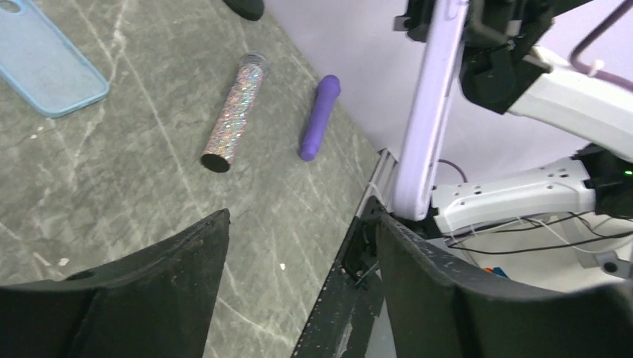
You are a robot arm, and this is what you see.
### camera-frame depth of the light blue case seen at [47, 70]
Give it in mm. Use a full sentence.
The light blue case seen at [47, 70] appears at a camera distance of 324 mm.

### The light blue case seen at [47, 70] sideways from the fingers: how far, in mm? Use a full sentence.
Taken left-right from the claw, the light blue case seen at [47, 70] is located 269 mm left.

